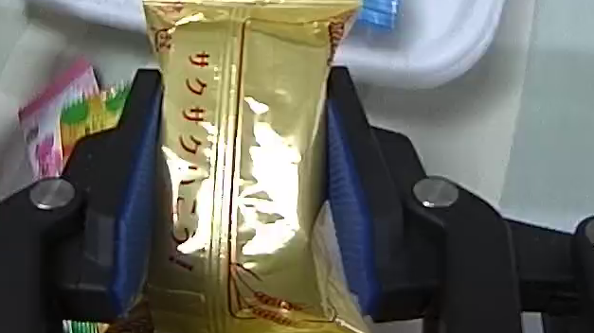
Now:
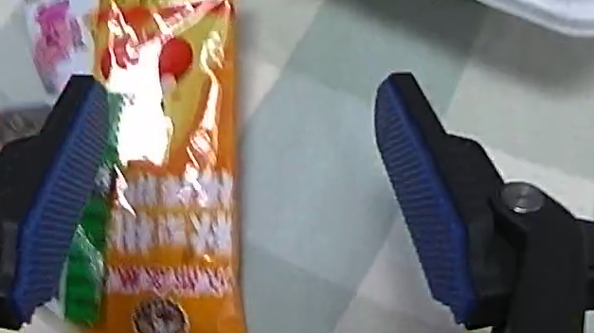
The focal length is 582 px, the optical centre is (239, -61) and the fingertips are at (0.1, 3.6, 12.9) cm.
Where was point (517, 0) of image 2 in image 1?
[368, 67]
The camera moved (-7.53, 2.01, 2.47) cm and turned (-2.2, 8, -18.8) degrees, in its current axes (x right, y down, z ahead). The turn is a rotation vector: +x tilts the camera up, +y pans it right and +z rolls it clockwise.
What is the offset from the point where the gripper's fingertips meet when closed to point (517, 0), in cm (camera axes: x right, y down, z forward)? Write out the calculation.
In image 1: (368, 67)
Lens distortion: too large to triangulate
Depth ≈ 14.2 cm
Right of the camera ≈ 7.4 cm
Down from the camera ≈ 1.6 cm
From the fingertips = (right, down, depth) - fingertips = (7.4, 1.6, 14.2) - (0.1, 3.6, 12.9) = (7.3, -2.0, 1.3) cm
Would the fingertips close on that exact spot? no
